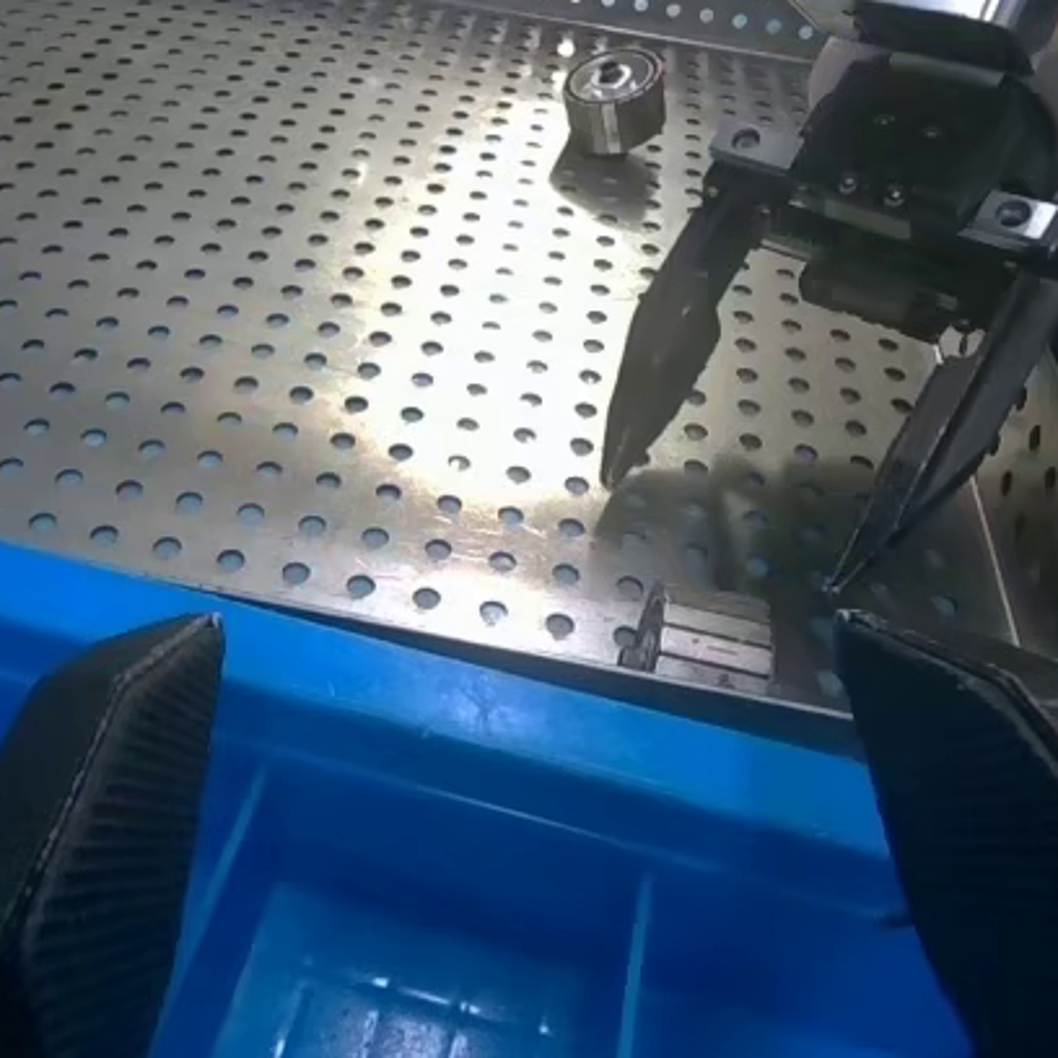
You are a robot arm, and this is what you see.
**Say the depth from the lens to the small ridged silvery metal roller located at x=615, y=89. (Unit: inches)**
That's 14.9in.

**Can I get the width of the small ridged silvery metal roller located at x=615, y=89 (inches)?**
It measures about 1.4in.

